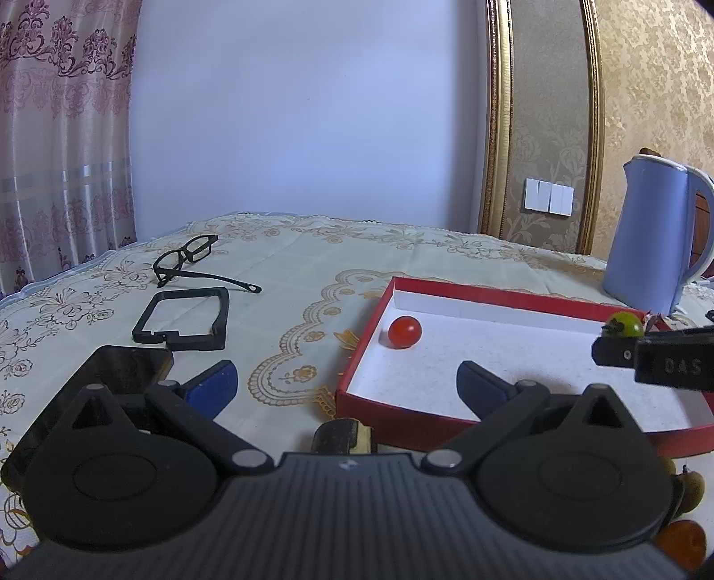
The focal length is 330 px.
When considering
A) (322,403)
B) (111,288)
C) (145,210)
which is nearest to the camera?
(322,403)

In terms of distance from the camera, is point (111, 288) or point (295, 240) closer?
point (111, 288)

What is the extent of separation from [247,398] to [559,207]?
986 millimetres

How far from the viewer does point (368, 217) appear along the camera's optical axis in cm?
100.8

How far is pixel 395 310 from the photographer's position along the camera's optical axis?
33.3 cm

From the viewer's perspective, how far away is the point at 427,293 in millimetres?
329

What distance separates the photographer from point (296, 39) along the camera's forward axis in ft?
2.714

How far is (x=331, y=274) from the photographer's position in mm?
431

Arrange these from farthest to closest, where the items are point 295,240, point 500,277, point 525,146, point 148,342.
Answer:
point 525,146
point 295,240
point 500,277
point 148,342

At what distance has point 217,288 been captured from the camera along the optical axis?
0.355 metres

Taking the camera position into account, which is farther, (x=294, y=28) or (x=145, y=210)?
(x=145, y=210)

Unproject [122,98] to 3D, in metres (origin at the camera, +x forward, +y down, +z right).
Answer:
(0.888, -0.688, -0.842)

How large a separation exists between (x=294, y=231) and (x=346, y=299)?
11.57 inches

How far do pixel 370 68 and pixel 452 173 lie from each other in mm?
407

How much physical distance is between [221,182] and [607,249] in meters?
1.332

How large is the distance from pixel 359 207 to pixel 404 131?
27.2cm

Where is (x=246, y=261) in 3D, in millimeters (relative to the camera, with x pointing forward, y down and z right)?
(469, -30, -146)

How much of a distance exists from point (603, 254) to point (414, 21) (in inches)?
38.56

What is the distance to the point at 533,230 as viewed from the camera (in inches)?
34.34

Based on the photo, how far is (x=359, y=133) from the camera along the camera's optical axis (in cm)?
92.4

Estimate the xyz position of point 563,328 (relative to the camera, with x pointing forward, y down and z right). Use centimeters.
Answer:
(29.2, 4.8, 22.6)

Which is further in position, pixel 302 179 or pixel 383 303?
pixel 302 179

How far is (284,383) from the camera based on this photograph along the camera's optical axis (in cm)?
22.5
